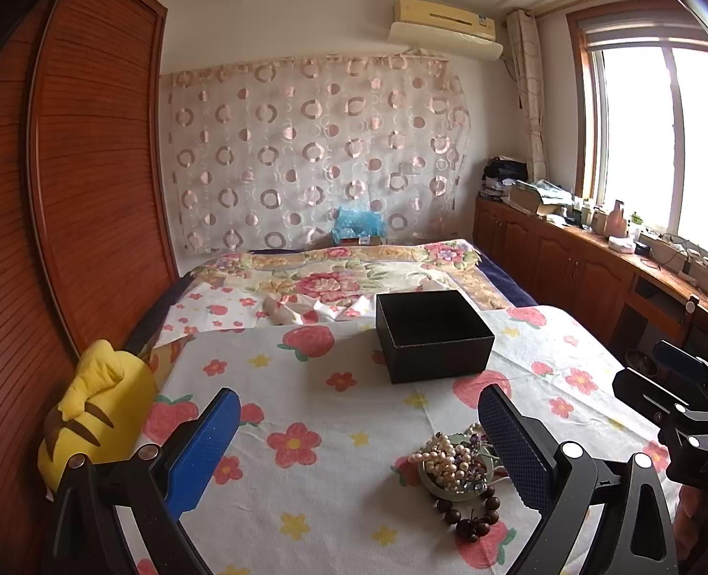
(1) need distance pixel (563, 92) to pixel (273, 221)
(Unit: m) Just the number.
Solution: 2.38
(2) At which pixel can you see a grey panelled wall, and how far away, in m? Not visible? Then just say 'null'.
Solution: null
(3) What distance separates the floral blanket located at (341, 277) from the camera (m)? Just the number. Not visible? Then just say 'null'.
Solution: 1.29
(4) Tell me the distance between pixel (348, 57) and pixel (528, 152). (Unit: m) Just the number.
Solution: 1.50
